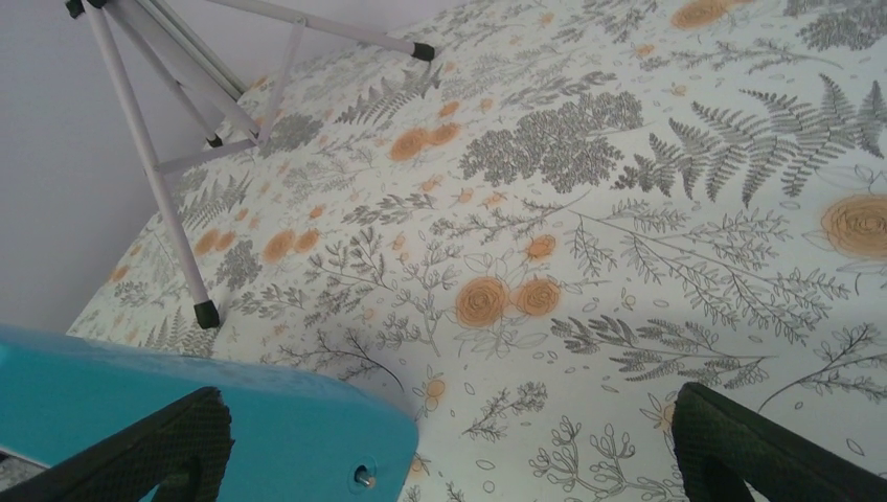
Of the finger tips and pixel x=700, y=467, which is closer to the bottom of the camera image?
pixel x=700, y=467
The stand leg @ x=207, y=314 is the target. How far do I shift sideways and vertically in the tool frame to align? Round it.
left by 24 cm and down by 16 cm
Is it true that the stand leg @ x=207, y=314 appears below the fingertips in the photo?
no
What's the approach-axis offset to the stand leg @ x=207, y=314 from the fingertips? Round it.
~29 cm
